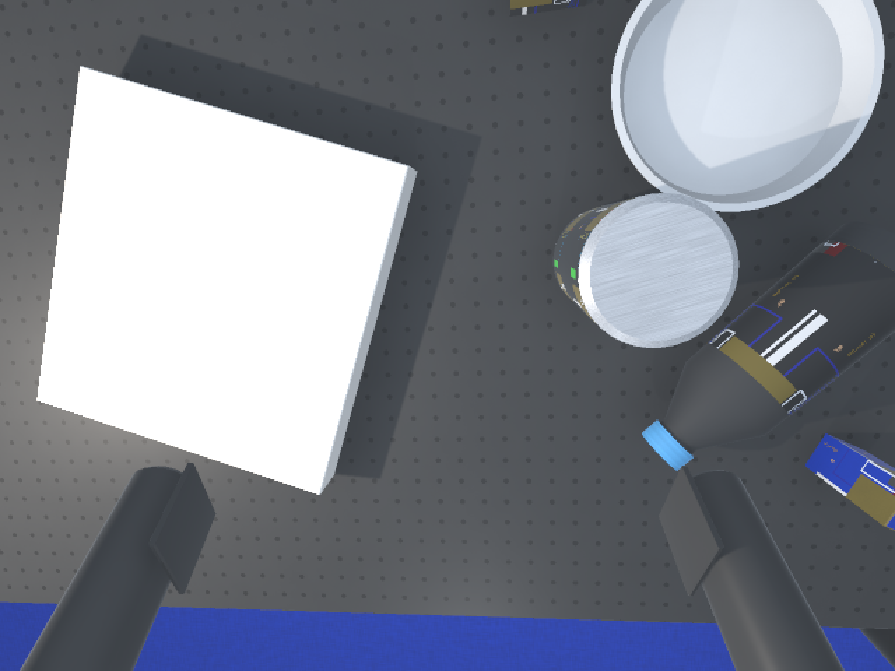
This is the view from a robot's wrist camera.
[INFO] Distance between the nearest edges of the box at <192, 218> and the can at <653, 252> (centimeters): 10.0
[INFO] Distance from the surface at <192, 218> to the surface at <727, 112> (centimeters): 33.3
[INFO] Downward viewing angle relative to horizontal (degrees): 77
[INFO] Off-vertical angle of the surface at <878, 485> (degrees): 0
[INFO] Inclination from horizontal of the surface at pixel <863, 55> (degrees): 71
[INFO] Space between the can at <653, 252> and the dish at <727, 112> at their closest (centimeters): 1.5
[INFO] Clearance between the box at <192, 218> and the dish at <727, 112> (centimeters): 12.1
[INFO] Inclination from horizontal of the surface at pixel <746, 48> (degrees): 0
